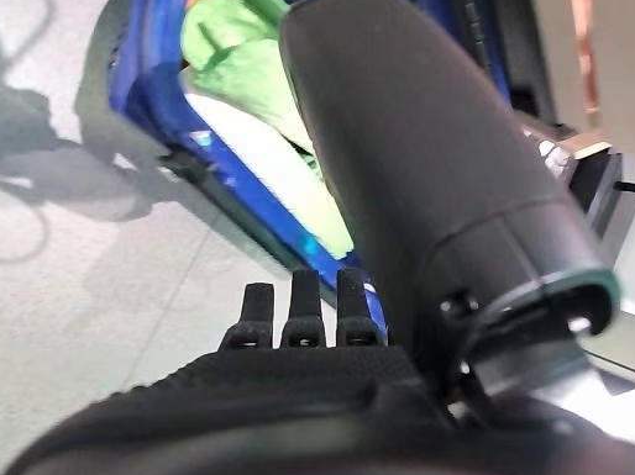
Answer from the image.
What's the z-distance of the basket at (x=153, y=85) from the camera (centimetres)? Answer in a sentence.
Along the camera's viewing axis, the basket at (x=153, y=85) is 18.1 centimetres out.
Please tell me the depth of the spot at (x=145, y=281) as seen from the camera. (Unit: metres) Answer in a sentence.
The camera is separated from the spot at (x=145, y=281) by 0.521 metres.
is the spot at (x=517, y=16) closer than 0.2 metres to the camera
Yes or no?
no
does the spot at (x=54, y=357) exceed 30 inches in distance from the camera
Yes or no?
no
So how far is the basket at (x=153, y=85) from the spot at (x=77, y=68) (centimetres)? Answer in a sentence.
The real-world distance between the basket at (x=153, y=85) and the spot at (x=77, y=68) is approximately 31.7 centimetres.
